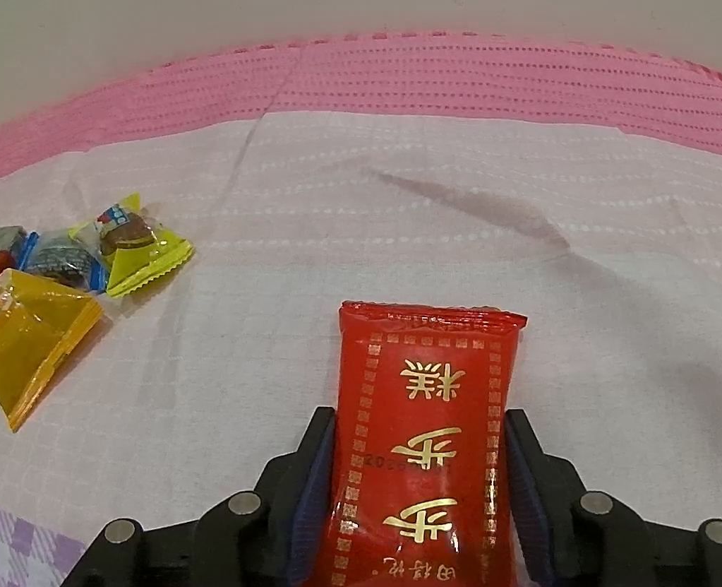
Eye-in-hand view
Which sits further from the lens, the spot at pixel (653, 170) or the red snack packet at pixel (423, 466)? The spot at pixel (653, 170)
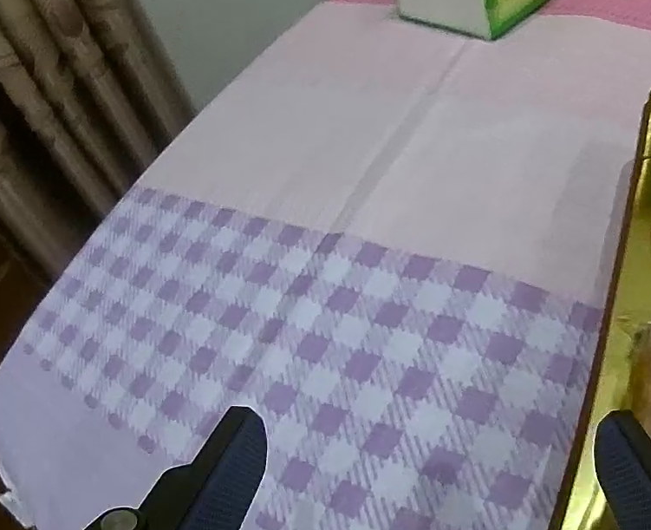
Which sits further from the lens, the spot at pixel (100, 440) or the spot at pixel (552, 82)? The spot at pixel (552, 82)
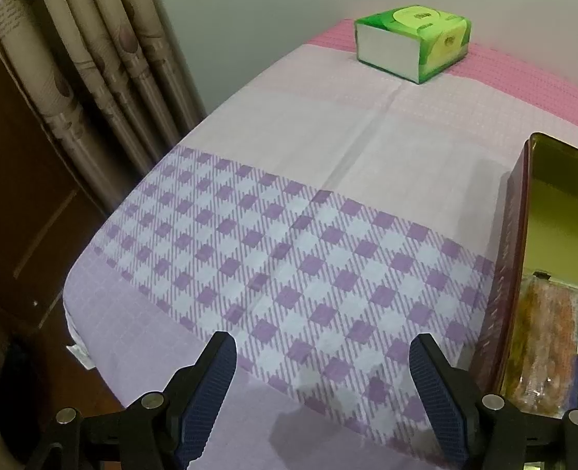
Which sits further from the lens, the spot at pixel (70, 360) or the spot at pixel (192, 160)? The spot at pixel (70, 360)
